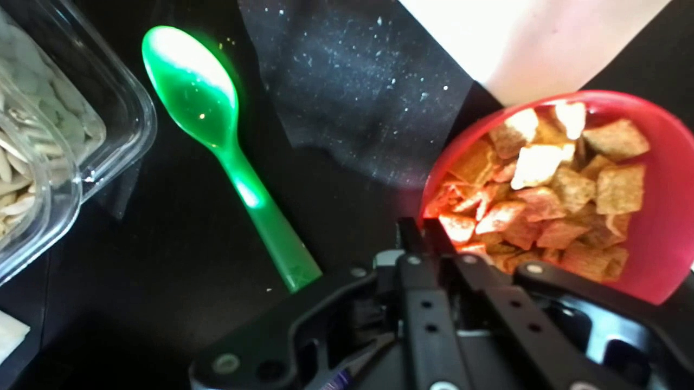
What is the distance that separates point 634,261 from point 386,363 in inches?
5.92

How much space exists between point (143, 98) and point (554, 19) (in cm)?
18.6

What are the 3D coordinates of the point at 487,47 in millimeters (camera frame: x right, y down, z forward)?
(61, -68, 178)

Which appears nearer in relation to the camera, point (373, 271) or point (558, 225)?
point (373, 271)

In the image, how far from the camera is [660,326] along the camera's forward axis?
9.5 cm

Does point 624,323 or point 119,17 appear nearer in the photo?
point 624,323

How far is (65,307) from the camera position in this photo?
23.7 centimetres

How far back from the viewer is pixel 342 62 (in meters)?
0.182

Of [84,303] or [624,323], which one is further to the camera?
[84,303]

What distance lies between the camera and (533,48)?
178mm

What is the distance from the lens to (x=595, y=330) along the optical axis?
0.106 m

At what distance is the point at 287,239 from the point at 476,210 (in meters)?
0.096

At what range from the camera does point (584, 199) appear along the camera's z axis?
17.2cm

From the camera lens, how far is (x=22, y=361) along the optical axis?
0.252 metres

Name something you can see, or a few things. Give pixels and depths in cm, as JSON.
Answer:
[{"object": "green spoon", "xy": [233, 162], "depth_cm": 18.9}, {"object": "pink bowl", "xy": [662, 212], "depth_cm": 16.9}, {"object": "counter", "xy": [168, 232], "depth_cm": 21.8}]

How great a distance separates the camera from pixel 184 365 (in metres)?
0.258

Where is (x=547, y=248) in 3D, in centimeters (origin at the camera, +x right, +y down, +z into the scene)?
(9.4, 2.4, 18.8)
